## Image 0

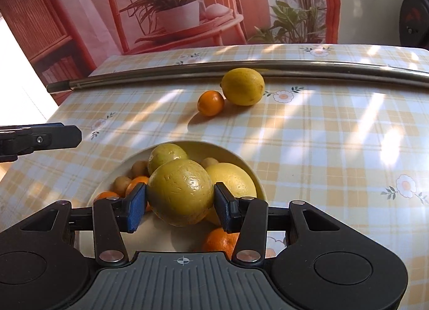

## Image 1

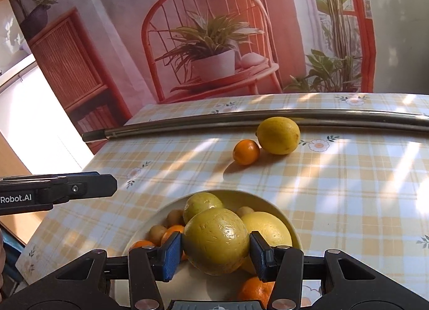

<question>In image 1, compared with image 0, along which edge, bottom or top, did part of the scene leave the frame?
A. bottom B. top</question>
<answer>A. bottom</answer>
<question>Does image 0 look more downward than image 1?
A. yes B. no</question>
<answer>A. yes</answer>
